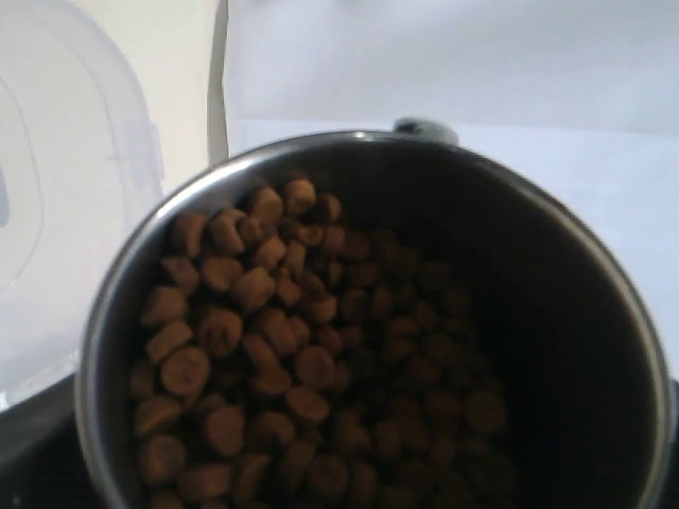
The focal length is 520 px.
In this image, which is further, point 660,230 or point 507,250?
point 660,230

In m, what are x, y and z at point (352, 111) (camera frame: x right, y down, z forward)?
(0.011, -0.092, 0.395)

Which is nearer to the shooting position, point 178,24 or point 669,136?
point 669,136

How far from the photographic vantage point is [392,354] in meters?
0.098

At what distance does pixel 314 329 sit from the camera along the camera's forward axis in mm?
103

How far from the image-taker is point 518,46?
1.153 ft

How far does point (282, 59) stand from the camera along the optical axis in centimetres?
42.4

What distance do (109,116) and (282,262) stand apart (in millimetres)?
287

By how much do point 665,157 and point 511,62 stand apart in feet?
0.367

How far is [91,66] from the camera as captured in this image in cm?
33.0

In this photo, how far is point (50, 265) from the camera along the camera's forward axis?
0.297 m

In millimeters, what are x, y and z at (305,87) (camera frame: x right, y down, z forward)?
(-26, -115, 414)

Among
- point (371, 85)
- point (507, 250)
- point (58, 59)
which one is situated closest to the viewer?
point (507, 250)

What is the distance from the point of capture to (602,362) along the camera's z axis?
0.088 m

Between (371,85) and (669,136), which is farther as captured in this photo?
(371,85)

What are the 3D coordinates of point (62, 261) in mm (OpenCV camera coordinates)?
(-159, 16, 303)

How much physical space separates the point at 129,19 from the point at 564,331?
1.173ft

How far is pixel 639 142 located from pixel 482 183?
0.274m

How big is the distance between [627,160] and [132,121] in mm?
322

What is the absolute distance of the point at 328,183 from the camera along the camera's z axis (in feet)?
0.357

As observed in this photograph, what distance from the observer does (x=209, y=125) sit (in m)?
0.443

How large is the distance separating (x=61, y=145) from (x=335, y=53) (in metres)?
0.208

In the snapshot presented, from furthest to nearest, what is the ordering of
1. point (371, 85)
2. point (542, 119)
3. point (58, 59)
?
point (371, 85), point (542, 119), point (58, 59)
